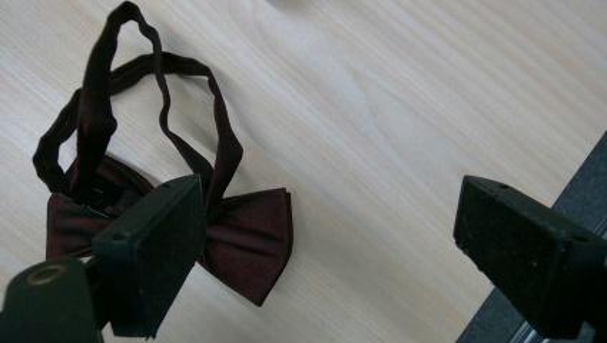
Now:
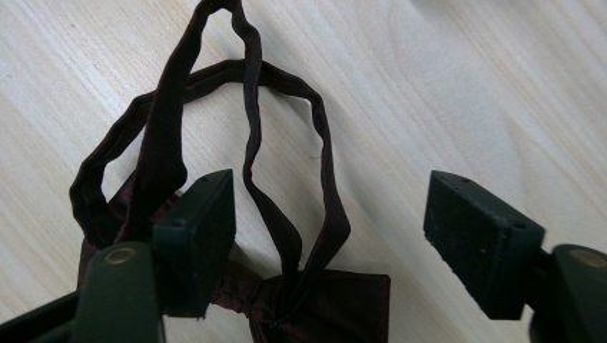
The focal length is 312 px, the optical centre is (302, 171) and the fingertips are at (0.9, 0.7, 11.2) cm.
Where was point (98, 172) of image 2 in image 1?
[54, 149]
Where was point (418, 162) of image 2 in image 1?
[294, 107]
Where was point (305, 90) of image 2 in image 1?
[199, 67]
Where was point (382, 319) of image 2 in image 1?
[285, 218]
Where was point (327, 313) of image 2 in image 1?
[243, 222]
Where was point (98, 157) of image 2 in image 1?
[52, 135]
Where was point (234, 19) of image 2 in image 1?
[139, 26]
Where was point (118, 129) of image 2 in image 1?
[66, 113]
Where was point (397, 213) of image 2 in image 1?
[285, 146]
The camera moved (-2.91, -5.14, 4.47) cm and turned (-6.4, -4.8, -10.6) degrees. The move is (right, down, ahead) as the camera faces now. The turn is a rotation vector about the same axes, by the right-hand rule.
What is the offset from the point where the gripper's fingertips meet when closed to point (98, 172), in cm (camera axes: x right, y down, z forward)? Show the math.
Match in image 1: (54, 149)
Lens distortion: small
Corrected for the turn = (54, 149) rotated by (6.4, 4.8, 10.6) degrees = (100, 75)
Disparity in y = 75 - 172 = -97 px
Pixels from centre = 75 - 171 = -96 px
Depth = (focal length × move down - pixels from centre × move ahead) / disparity = (312 × (-5.14) - (-96) × 4.47) / (-97) = (-1603.68 - (-429.12)) / (-97) = -1174.56 / (-97) = 12.1 cm
Right of the camera = (x - centre x) × depth / focal length = (98 - 302) × 12.1 / 312 = -7.9 cm
Down from the camera = (y - centre y) × depth / focal length = (172 - 171) × 12.1 / 312 = 0.0 cm
From the fingertips = (right, down, depth) - fingertips = (-7.9, 0.0, 12.1) - (0.9, 0.7, 11.2) = (-8.8, -0.7, 0.9) cm
Would closing now pinch that exact spot? no
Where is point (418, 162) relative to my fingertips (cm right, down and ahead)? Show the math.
Match in image 1: (294, 107)
Lens distortion: small
Corrected for the turn = (294, 107) rotated by (6.4, 4.8, 10.6) degrees = (336, 72)
Disparity in y = 72 - 162 = -90 px
Pixels from centre = 72 - 171 = -99 px
Depth = (focal length × move down - pixels from centre × move ahead) / disparity = (312 × (-5.14) - (-99) × 4.47) / (-90) = (-1603.68 - (-442.53)) / (-90) = -1161.15 / (-90) = 12.9 cm
Right of the camera = (x - centre x) × depth / focal length = (418 - 302) × 12.9 / 312 = 4.8 cm
Down from the camera = (y - centre y) × depth / focal length = (162 - 171) × 12.9 / 312 = -0.4 cm
From the fingertips = (right, down, depth) - fingertips = (4.8, -0.4, 12.9) - (0.9, 0.7, 11.2) = (3.9, -1.1, 1.7) cm
Would closing now pinch that exact spot? no
